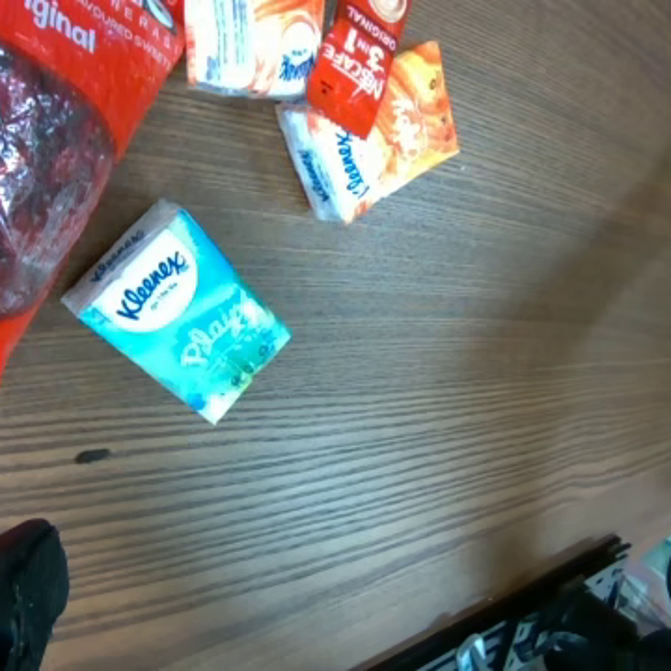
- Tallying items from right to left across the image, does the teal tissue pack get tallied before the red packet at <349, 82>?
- no
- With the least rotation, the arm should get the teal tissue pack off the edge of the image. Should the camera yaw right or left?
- right
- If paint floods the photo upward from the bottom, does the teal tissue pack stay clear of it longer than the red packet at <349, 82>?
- no
